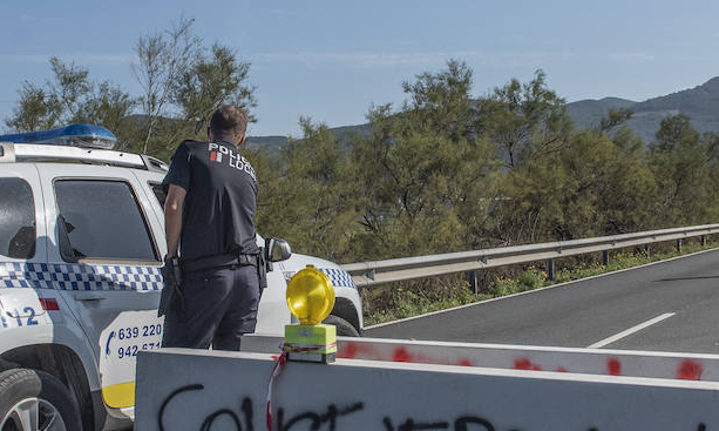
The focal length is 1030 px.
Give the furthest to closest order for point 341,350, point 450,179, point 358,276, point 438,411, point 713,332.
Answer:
point 450,179
point 358,276
point 713,332
point 341,350
point 438,411

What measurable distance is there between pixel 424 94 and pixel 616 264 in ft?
44.8

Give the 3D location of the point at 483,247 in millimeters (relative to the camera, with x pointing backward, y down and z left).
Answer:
(-28376, 882, -3434)

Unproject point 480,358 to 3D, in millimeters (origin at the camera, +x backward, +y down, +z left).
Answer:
(-4779, 670, -565)

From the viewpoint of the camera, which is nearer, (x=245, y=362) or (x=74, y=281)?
(x=245, y=362)

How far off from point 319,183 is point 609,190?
10.7 metres

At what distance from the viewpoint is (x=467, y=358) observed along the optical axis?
15.8 ft

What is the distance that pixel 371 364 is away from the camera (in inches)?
153

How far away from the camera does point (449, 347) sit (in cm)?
481

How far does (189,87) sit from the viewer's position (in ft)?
88.0

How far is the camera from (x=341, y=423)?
3943 millimetres

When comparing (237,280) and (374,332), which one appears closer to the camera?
(237,280)

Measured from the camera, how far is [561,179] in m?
31.1

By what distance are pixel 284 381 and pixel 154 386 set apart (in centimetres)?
64

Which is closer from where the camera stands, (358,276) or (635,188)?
(358,276)

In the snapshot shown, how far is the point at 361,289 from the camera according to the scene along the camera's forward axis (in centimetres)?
1599

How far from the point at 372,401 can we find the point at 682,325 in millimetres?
9839

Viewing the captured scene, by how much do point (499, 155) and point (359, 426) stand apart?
3534 centimetres

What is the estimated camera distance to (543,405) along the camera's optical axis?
11.7 ft

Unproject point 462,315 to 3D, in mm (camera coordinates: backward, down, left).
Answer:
(-15253, 1486, -1538)

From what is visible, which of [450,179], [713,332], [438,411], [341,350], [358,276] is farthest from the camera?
[450,179]

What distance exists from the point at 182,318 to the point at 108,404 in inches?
24.6

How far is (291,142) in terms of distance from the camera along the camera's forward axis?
3100 centimetres
